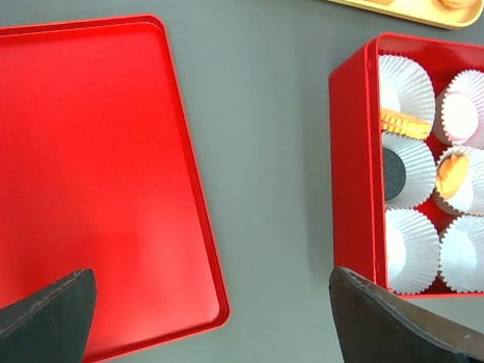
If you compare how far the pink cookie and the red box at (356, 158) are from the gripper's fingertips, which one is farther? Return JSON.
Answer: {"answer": "pink cookie"}
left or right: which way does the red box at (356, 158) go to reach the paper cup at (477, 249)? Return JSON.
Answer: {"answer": "right"}
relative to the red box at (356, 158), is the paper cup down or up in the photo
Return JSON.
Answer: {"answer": "down"}
